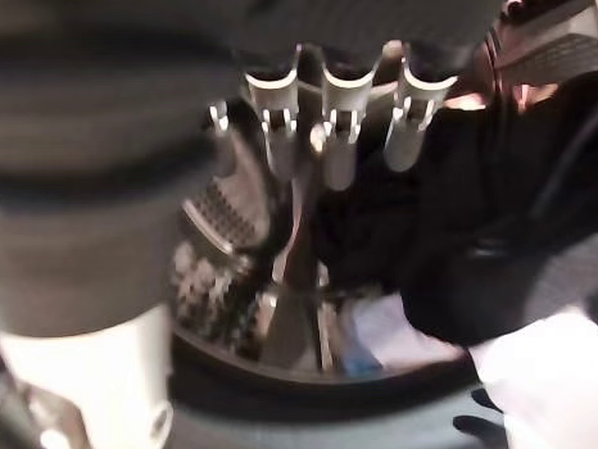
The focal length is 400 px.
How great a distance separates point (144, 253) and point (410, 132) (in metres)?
0.12

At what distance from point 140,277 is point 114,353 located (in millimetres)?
21

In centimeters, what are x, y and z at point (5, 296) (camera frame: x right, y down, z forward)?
(-4.7, 1.2, 6.4)

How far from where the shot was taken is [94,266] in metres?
0.07

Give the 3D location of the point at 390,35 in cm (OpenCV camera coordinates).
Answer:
(1.4, -2.9, 6.8)

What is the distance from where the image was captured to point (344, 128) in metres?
0.17

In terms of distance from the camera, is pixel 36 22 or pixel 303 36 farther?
pixel 303 36

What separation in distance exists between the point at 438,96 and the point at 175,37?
0.10m

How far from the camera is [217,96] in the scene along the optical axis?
2.46 inches

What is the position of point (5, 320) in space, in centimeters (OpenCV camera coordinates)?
(-5.0, 1.6, 6.7)

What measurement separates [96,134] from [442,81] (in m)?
0.10

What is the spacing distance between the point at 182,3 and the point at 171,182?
0.02 metres

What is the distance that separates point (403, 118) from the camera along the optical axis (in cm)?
15.1

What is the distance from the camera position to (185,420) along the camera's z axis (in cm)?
24.4

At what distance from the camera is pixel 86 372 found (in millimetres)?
80

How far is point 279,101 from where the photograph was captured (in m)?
0.15

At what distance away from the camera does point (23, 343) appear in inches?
2.81

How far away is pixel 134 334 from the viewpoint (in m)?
0.08

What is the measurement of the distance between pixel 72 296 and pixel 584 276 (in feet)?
0.73
